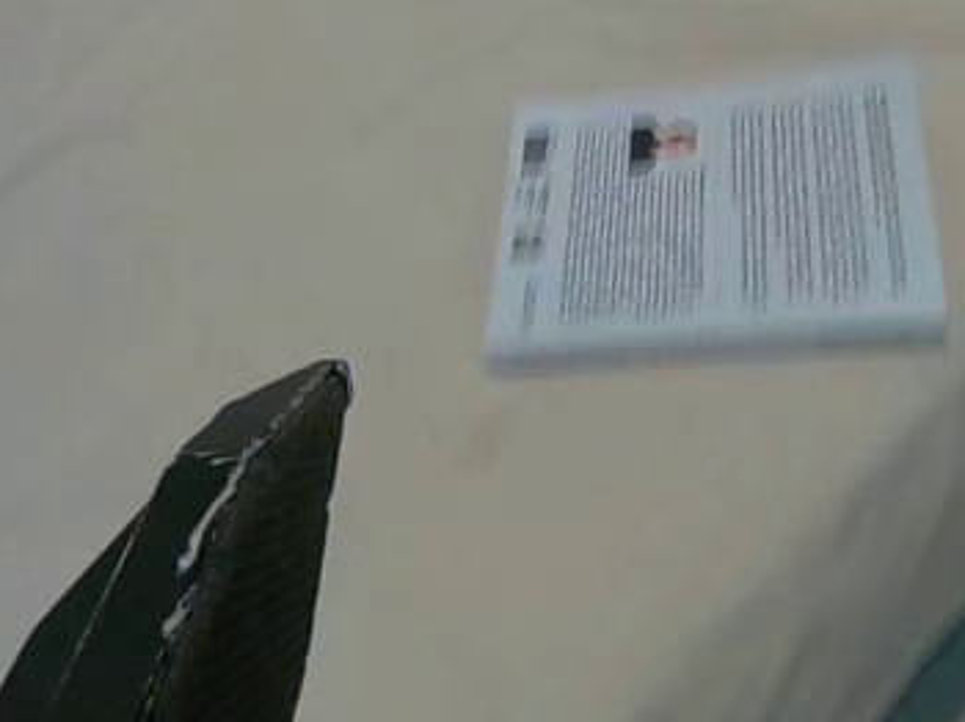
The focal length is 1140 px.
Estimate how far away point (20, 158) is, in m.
0.695
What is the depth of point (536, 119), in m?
0.586
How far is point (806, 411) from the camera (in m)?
0.466
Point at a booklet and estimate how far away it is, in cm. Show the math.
Pixel: (718, 216)
Endpoints: (503, 224), (930, 199)
Size in pixels = √((930 - 503)² + (224 - 199)²) = 428 px
True size ≈ 19.8 cm
Distance from the camera = focal length · true size / size in pixels = 1140 · 19.8 / 428 = 52.7 cm
